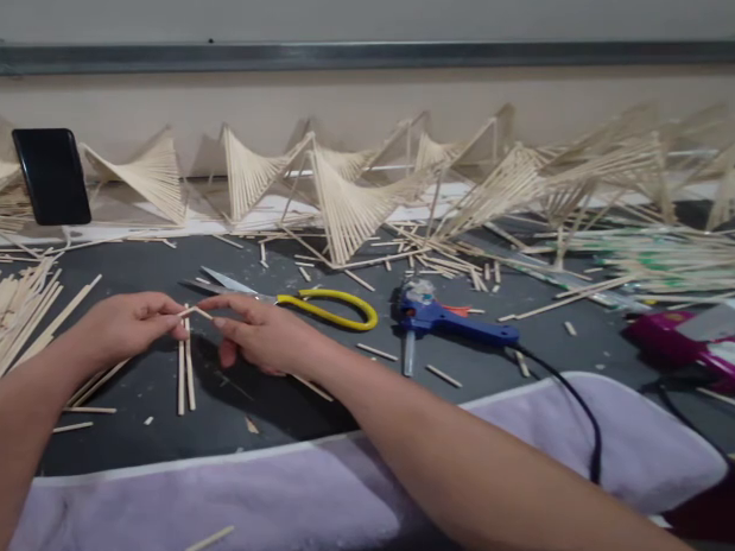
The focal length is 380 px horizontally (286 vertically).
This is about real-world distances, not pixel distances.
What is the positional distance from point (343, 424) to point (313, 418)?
25 millimetres

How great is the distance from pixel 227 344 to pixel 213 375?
43 mm

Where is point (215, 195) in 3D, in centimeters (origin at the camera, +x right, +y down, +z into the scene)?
(-25.2, -18.4, 60.1)

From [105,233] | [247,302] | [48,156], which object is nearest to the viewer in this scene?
[247,302]

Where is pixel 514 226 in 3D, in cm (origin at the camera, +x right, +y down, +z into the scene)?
(20.8, -9.9, 70.6)

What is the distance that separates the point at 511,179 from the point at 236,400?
52.7cm

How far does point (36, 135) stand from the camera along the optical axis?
369mm

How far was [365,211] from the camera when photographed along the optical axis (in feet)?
1.658

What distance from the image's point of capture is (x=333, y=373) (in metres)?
0.286

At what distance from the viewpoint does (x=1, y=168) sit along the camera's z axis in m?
0.399

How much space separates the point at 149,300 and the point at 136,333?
4.4 cm

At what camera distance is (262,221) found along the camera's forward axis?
0.567 meters

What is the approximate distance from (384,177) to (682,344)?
21.10 inches

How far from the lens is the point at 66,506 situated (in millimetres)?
192

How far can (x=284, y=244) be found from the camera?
54.0 cm

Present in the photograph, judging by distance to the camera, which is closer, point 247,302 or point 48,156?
point 247,302

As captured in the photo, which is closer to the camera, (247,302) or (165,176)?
(247,302)

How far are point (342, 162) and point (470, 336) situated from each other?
16.02 inches

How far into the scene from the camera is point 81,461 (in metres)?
0.226

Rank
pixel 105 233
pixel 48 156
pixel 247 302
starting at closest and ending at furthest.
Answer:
pixel 247 302
pixel 48 156
pixel 105 233

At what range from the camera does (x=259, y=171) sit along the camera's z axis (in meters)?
0.546

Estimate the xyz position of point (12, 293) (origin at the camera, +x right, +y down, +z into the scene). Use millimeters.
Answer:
(-400, 27, 327)
